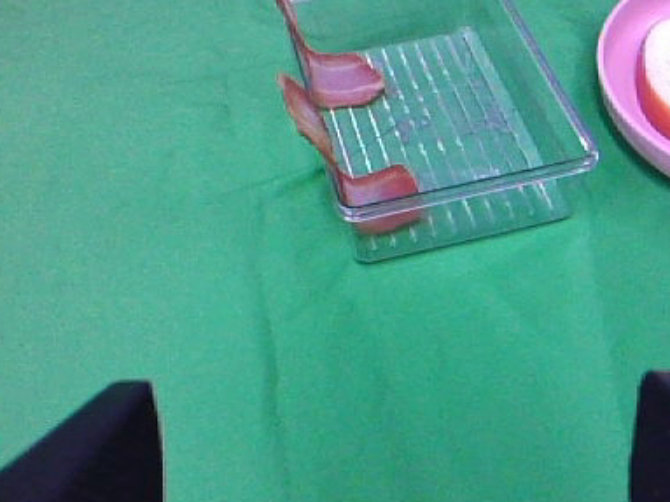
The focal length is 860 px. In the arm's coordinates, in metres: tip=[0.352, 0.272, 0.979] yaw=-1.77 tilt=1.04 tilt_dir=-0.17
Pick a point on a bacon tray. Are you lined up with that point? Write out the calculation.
Bacon tray: pixel (536, 91)
Going straight down, the gripper lands: below the picture
Gap right in the picture ~ 0.078 m
Gap up in the picture ~ 0.310 m
Picture right, in the arm's axes = (cos(yaw), sin(yaw)) = (cos(-1.77), sin(-1.77)) = (-0.198, -0.980)
Picture up, in the arm's axes = (-sin(yaw), cos(yaw)) = (0.980, -0.198)
Move = gap right * picture right + gap up * picture up = 0.078 * (-0.198, -0.980) + 0.310 * (0.980, -0.198) = (0.288, -0.138) m
New position = tip + move = (0.352, 0.272) + (0.288, -0.138) = (0.640, 0.134) m
Length of the move = sqrt(0.288**2 + (-0.138)**2) = 0.319 m
Lined up (within 0.02 m)? 0.319 >= 0.02, so no
